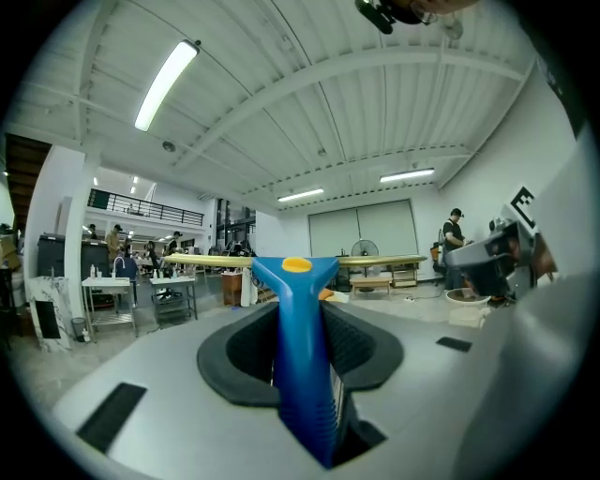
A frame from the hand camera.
From the camera, how far is the spot at pixel (194, 172)? Give it in cm. Leave out the unit.
243
What's farther from the viewpoint: the spot at pixel (199, 317) or the spot at pixel (279, 114)?
spot at pixel (199, 317)
please estimate depth for the spot at pixel (242, 109)
Give it in cm. Leave out the unit.
122
The spot at pixel (388, 153) is how far from the camera? Give it in cm. Leave out the unit.
224
what depth is the spot at pixel (190, 306) at
Give it in cm. Leave out the unit.
221
